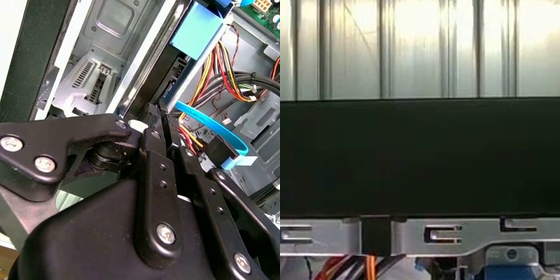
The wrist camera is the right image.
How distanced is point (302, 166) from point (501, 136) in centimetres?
6.2

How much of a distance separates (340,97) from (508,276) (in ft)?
0.67

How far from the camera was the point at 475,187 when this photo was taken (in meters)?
0.15

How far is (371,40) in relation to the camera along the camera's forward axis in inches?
13.15

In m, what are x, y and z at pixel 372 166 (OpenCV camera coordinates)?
(-0.014, 0.008, 0.155)

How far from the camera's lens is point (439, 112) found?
6.04 inches

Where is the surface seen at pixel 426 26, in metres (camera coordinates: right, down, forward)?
(0.005, -0.074, 0.331)

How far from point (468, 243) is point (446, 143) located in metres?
0.03

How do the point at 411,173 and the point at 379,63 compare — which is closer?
the point at 411,173

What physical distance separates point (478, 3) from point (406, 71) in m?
0.06

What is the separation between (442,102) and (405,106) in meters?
0.01

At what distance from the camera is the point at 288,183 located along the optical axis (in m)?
0.16

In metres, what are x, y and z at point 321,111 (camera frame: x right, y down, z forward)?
(-0.030, -0.009, 0.157)

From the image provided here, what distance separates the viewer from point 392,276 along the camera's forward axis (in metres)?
0.32

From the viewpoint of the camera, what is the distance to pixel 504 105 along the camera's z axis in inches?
5.96

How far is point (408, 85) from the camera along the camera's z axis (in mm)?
331

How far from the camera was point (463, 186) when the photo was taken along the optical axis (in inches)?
6.01

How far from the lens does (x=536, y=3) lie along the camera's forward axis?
324 millimetres

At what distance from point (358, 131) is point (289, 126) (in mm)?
21

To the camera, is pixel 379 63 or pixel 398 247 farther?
pixel 379 63
